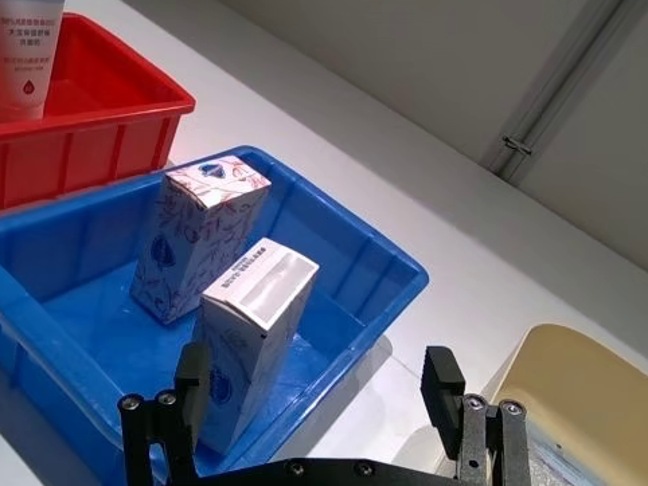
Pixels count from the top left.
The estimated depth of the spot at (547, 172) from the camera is 0.80 m.
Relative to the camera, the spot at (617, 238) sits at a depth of 0.78 m.
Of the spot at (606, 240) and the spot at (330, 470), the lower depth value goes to the spot at (330, 470).
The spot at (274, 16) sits 0.94 m from the camera.
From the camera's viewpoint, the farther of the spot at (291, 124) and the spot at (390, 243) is the spot at (291, 124).
